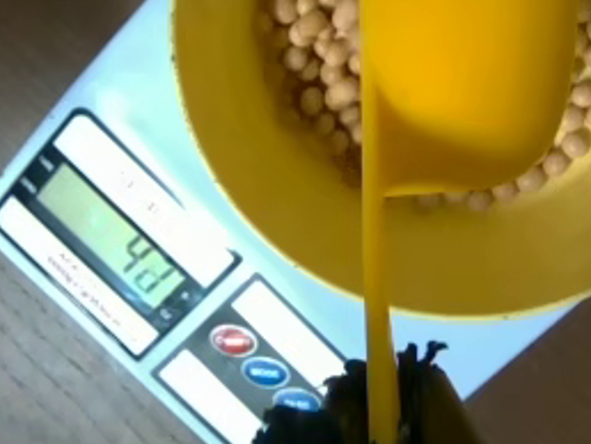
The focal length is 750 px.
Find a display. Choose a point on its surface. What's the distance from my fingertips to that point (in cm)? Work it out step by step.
Where the fingertips would meet: pixel (364, 433), depth ~ 9.5 cm
Display: pixel (95, 223), depth ~ 23.2 cm
Ahead = object depth - fingertip depth = 23.2 - 9.5 = 13.7 cm
Right of the fingertips ~ -8.5 cm
Down from the fingertips ~ -1.5 cm
Straight-line distance = sqrt(ahead**2 + right**2 + down**2) = sqrt(13.7**2 + (-8.5)**2 + (-1.5)**2) = 16.2 cm
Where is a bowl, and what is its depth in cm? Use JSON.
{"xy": [514, 259], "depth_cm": 17.1}
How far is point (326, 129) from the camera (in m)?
0.18
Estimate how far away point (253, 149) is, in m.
0.17
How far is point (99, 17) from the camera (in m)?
0.23
